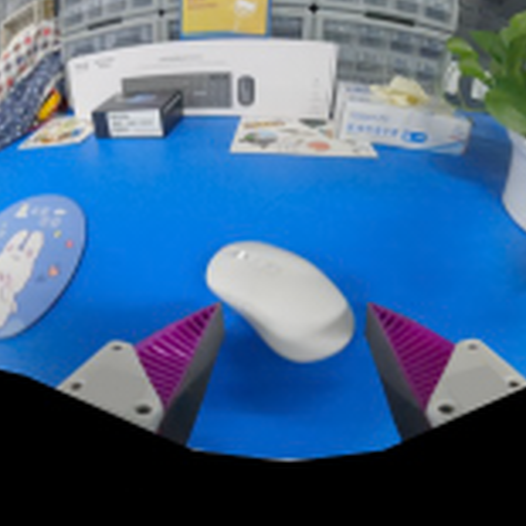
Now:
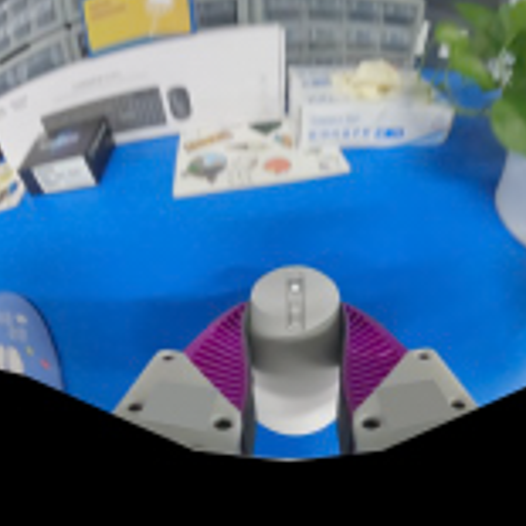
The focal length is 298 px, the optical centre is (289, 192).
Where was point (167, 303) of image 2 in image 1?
[210, 213]
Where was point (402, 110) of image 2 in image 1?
[426, 117]
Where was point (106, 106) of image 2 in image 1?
[184, 81]
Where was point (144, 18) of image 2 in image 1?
[230, 17]
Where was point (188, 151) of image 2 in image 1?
[246, 128]
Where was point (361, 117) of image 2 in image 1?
[391, 117]
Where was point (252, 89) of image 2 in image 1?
[306, 90]
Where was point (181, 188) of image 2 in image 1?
[237, 148]
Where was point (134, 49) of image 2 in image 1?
[217, 39]
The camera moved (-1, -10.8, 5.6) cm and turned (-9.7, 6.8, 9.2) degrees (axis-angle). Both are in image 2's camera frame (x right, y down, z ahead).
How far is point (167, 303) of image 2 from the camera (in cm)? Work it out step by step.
In image 1: (210, 213)
Lens distortion: too large to triangulate
Depth ≈ 22.9 cm
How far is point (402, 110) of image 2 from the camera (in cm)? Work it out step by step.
In image 1: (426, 117)
Lens distortion: too large to triangulate
Depth ≈ 35.2 cm
